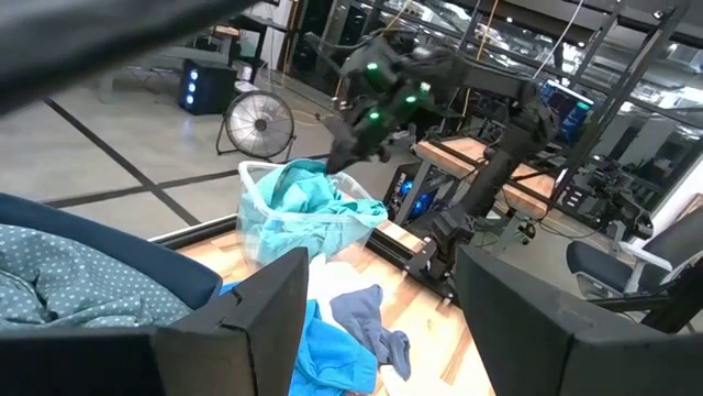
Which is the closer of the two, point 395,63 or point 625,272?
point 395,63

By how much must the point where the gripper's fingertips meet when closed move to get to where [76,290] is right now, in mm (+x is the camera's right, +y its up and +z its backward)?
(-281, -68, -234)

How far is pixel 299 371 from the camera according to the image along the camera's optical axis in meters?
0.477

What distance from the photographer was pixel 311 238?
615 mm

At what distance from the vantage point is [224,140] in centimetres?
332.1

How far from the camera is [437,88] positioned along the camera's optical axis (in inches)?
22.69

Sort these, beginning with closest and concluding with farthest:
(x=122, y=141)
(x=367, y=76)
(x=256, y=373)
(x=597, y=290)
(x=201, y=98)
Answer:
(x=256, y=373)
(x=367, y=76)
(x=597, y=290)
(x=122, y=141)
(x=201, y=98)

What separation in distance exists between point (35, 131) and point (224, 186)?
1.275 meters

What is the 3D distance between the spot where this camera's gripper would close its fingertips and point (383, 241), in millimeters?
791

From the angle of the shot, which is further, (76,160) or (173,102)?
(173,102)

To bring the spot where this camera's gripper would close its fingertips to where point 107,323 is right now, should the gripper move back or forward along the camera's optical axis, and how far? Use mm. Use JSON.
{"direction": "forward", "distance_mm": 216}

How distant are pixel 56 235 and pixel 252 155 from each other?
2785mm

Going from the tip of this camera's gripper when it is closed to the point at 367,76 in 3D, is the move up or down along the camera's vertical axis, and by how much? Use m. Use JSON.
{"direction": "up", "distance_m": 0.209}

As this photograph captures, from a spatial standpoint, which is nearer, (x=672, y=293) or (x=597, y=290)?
(x=672, y=293)

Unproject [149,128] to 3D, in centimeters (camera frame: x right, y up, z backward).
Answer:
(-174.6, 62.9, -302.7)

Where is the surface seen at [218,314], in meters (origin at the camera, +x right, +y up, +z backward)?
(-0.025, -0.020, -0.064)

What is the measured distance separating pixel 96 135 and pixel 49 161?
0.504 metres

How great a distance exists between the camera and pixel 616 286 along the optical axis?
1992 mm

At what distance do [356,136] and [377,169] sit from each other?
3.197 m

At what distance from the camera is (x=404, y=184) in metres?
2.781

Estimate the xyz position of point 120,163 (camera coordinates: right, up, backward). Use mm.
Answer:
(-1601, 262, -2419)

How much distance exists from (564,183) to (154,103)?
3627 mm

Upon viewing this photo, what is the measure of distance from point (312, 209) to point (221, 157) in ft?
8.684

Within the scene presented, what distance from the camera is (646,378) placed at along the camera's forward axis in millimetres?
46

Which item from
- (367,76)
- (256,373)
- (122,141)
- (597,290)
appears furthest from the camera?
(122,141)

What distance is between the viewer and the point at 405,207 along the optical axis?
7.408ft

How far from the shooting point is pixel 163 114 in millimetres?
3376
